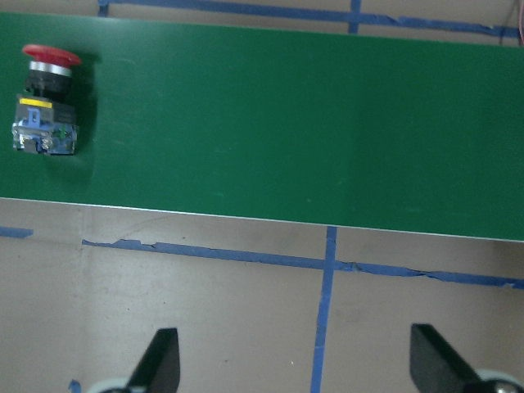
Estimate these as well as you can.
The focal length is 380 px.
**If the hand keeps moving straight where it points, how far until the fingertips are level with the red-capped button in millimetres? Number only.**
139

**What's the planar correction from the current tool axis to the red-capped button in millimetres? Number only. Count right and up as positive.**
(-177, 154)

